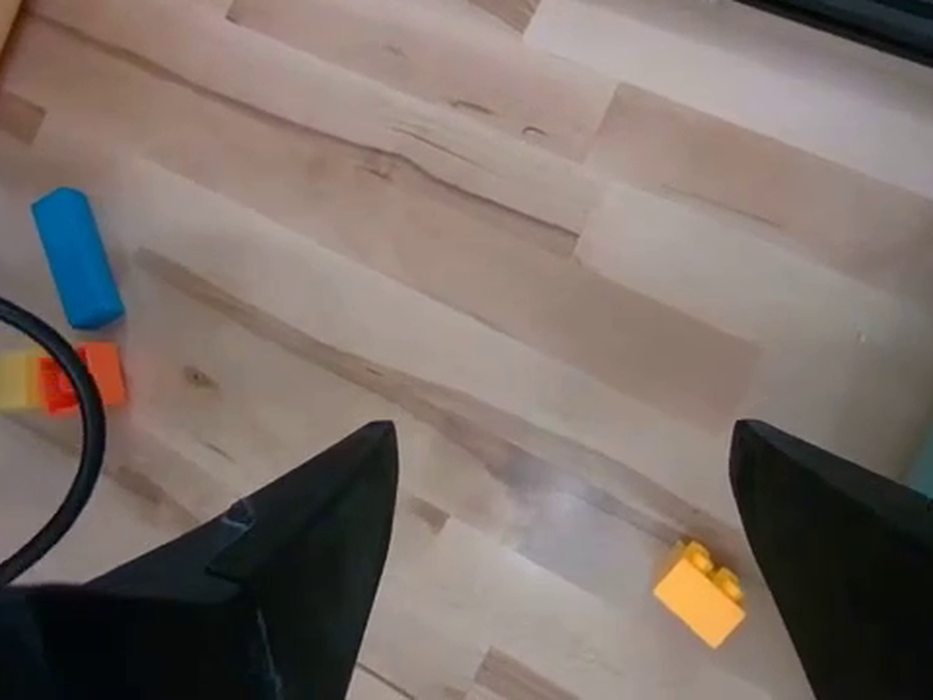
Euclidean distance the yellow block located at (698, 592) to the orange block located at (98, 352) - 32 cm
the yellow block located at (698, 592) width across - 4 cm
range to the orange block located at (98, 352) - 33 cm
